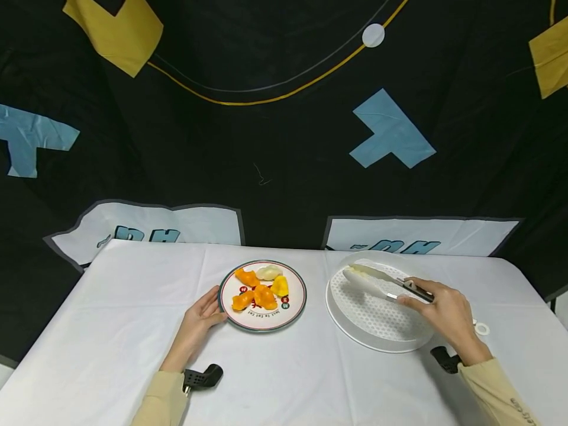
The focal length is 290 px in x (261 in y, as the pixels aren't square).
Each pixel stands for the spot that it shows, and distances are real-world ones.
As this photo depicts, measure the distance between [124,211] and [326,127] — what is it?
47.0 centimetres

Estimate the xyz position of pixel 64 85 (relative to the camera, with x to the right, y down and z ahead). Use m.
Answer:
(-0.338, -0.219, 0.446)

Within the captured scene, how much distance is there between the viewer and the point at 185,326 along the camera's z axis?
48.9cm

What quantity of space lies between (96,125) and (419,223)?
66.1cm

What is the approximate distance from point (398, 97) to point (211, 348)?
21.46 inches

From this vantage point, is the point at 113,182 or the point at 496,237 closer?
the point at 113,182

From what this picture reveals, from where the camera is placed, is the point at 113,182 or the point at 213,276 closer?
the point at 113,182

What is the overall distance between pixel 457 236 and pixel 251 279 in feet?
1.590

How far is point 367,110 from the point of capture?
0.432m

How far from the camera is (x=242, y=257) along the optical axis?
680 millimetres

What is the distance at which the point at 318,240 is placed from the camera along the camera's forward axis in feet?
2.223

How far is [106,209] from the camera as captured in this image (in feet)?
2.036

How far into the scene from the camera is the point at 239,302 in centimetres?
56.5

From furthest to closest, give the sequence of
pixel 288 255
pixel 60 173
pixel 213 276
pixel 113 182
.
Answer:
1. pixel 288 255
2. pixel 213 276
3. pixel 113 182
4. pixel 60 173

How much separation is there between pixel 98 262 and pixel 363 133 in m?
0.631

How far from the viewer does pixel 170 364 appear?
437 mm

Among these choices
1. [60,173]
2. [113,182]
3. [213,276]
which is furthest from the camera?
[213,276]

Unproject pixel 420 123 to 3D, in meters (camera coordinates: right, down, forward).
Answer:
(0.215, -0.157, 0.451)

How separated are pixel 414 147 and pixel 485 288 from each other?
16.46 inches

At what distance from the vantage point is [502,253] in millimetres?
700

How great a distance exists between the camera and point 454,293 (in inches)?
17.52

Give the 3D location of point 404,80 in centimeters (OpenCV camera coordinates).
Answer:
(16.9, -20.7, 40.2)

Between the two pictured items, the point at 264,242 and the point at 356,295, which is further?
the point at 264,242
